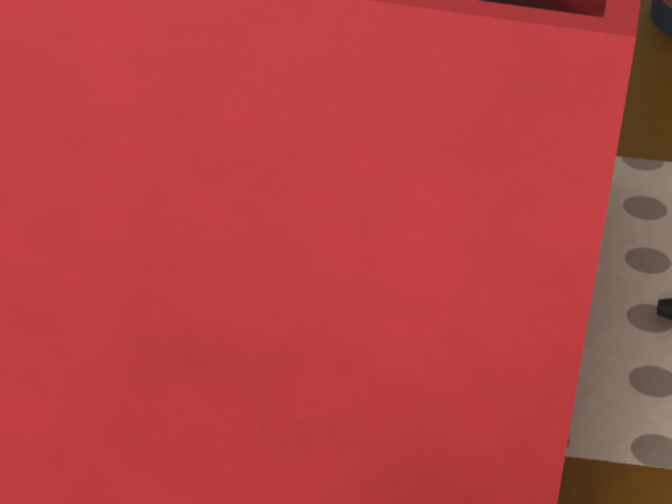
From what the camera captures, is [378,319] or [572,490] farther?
[572,490]

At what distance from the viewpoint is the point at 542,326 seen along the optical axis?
1.564 ft

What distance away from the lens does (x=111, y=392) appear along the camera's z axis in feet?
1.697

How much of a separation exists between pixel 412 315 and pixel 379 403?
0.032m

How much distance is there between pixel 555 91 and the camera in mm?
438

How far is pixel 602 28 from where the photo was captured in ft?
1.408

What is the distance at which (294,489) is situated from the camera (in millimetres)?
524

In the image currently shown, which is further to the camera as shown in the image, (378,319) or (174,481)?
(174,481)

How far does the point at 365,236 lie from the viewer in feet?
1.547

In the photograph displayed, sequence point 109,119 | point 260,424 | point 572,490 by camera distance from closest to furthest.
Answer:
point 109,119, point 260,424, point 572,490

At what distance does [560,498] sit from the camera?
2.039 ft

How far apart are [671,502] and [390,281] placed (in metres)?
0.193

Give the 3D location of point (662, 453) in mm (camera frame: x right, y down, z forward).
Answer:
(116, 71, 644)

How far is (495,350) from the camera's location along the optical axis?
484mm

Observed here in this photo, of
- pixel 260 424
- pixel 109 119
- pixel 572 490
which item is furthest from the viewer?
pixel 572 490

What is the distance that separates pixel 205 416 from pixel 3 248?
0.074m

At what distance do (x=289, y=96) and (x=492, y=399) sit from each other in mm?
104

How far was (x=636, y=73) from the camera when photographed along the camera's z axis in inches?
34.67

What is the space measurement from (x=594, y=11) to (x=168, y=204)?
0.317 m

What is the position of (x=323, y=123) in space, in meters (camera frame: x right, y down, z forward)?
(-0.003, -0.032, 0.455)

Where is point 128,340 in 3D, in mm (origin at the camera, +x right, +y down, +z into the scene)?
(-58, 25, 506)

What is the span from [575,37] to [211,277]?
122 mm
